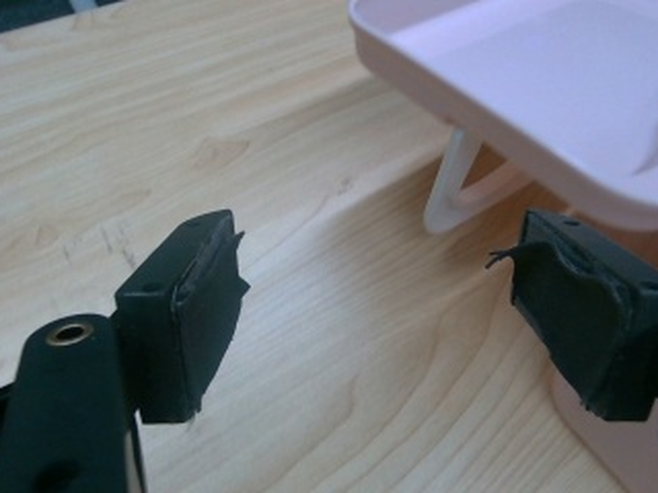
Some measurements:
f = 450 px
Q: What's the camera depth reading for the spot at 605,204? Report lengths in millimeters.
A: 138mm
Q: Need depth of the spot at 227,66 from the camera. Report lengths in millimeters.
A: 321mm
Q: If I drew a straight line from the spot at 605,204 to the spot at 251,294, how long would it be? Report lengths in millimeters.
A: 164mm
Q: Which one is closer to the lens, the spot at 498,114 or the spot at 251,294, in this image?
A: the spot at 498,114
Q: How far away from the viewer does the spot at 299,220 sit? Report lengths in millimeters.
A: 257mm
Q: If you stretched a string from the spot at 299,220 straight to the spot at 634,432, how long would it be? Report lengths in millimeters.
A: 187mm
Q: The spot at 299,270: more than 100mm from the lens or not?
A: yes
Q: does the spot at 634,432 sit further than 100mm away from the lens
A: yes
